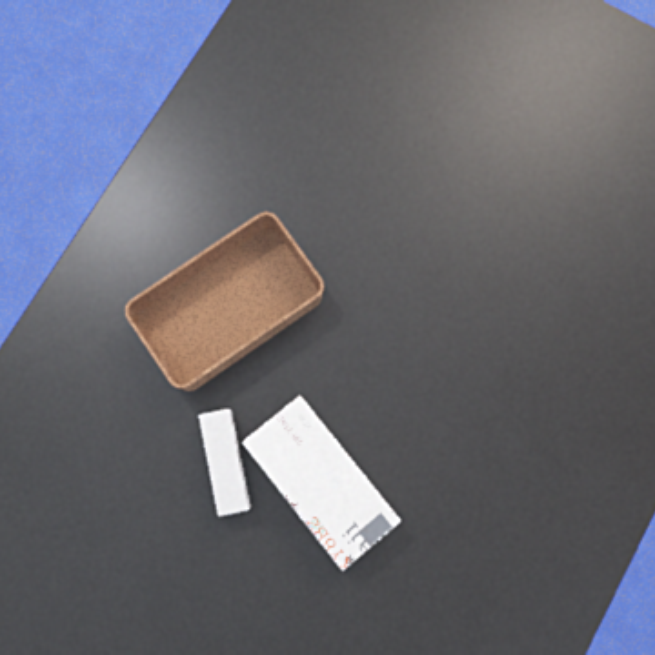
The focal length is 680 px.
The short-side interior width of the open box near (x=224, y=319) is 3.1 inches.
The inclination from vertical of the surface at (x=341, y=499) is 90 deg.
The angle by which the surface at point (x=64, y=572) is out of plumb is 90 deg.
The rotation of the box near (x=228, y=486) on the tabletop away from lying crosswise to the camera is 77 deg.
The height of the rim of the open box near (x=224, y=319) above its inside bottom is 1.4 inches.
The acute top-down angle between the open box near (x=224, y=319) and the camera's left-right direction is 35 deg.
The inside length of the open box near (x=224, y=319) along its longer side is 5.4 inches.
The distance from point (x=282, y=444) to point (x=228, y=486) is 2.1 inches.
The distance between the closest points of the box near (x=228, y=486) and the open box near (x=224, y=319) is 0.9 inches.
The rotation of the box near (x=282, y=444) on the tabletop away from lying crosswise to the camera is 51 deg.
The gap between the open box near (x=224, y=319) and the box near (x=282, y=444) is 2.2 inches.
